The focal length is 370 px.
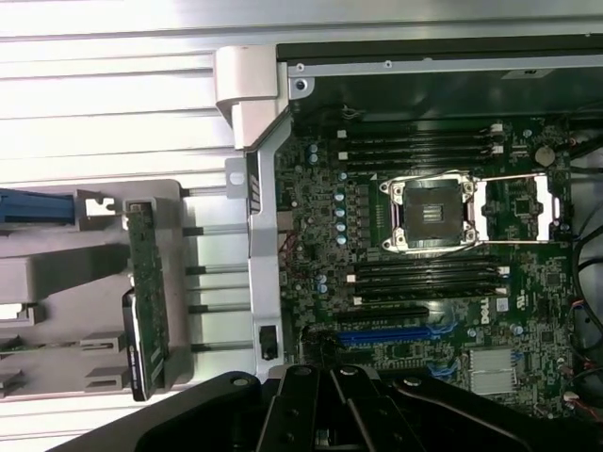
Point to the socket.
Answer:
(431, 215)

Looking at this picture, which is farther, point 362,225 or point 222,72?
point 362,225

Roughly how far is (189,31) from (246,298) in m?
0.275

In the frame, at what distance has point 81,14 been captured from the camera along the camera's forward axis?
36.7cm

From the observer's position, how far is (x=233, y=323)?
381 mm

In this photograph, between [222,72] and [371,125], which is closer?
[222,72]

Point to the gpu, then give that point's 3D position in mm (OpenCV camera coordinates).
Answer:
[145, 292], at (-130, 52, 310)

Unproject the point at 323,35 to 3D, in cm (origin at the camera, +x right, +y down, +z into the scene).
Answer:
(2.3, -19.7, 37.2)

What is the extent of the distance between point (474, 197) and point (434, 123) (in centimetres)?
8.1

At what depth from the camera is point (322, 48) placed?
0.207 meters

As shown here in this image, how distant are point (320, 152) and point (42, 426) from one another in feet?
1.309

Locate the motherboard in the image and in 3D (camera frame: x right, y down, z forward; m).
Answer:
(310,169), at (0.009, -0.058, 0.358)

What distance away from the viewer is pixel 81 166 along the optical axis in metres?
0.372

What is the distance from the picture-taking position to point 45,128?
370mm

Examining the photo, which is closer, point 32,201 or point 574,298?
point 32,201

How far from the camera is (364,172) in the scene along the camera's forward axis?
35.9cm

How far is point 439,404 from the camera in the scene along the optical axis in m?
0.091

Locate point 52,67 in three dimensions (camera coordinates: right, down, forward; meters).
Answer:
(-0.249, -0.164, 0.368)

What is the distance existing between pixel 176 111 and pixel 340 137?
0.550ft

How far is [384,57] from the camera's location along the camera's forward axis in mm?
209
